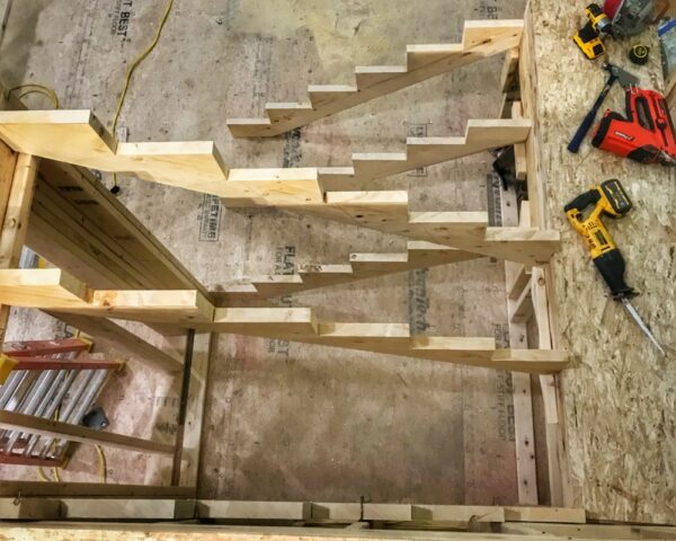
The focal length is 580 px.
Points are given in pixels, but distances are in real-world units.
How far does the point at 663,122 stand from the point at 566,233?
1.99 feet

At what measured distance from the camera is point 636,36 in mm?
2451

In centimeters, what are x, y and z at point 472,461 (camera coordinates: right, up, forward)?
(64, -91, 276)

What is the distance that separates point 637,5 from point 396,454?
2.21 m

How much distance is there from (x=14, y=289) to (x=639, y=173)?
84.9 inches

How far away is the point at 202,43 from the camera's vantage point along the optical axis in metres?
3.63

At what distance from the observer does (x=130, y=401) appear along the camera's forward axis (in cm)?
299

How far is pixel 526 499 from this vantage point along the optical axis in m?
2.65

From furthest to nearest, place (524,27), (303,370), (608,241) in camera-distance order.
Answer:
(303,370)
(524,27)
(608,241)

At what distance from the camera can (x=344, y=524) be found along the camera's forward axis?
5.27 ft

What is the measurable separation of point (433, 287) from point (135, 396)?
1646 millimetres

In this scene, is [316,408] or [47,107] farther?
[47,107]

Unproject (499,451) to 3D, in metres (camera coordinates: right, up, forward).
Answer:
(0.77, -0.87, 2.77)

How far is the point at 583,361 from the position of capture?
2.01 m

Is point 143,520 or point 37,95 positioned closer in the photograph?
point 143,520

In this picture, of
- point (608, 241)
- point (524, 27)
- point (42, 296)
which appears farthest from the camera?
point (524, 27)

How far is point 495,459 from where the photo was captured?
2.76 m

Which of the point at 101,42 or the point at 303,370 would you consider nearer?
the point at 303,370

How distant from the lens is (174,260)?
2.38 m

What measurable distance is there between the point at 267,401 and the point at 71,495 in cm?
124

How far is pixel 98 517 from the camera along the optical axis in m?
1.52

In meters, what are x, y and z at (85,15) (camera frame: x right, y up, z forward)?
(-1.65, 1.67, 3.78)

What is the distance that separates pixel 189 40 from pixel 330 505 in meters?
3.06
